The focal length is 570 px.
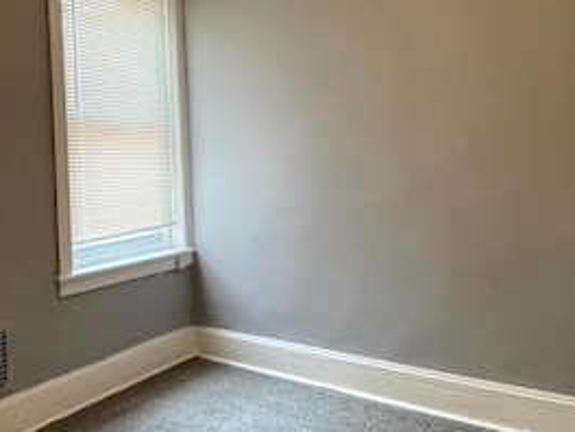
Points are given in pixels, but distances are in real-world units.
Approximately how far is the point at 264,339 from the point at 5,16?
2.01 m

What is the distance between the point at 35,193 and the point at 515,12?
211 cm

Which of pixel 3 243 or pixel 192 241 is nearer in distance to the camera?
pixel 3 243

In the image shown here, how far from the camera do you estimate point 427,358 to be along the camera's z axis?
2665mm

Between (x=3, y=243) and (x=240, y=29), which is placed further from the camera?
(x=240, y=29)

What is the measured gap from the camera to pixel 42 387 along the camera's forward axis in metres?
2.46

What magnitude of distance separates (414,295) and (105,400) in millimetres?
1514

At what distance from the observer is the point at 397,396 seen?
9.01ft

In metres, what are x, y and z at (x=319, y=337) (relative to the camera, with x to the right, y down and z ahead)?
(0.13, 0.59, 2.94)

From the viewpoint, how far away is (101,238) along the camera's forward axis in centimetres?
277

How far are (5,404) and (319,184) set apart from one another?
1694 mm

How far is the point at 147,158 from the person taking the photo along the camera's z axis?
9.95 feet

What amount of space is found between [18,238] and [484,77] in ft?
6.72

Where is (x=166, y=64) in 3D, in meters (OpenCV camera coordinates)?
(-0.70, -0.86, 3.12)

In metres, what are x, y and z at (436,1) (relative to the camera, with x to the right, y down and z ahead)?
(0.61, -0.92, 2.46)

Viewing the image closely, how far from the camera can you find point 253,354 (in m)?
3.13

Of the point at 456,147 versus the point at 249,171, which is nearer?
the point at 456,147

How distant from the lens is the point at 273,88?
2.91 m

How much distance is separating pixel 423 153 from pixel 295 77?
2.44 ft

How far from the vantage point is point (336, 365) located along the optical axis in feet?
9.48

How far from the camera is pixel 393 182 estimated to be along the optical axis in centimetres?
266
